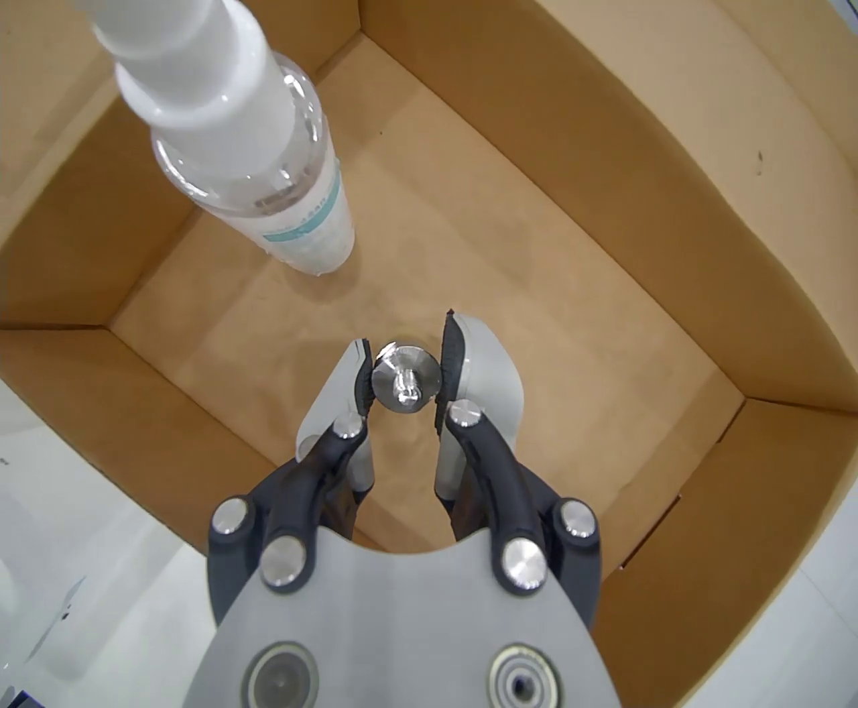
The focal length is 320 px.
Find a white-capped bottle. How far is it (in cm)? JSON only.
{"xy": [236, 119], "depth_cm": 5.5}
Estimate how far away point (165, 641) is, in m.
0.17
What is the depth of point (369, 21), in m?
0.15
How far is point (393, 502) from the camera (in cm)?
16.9
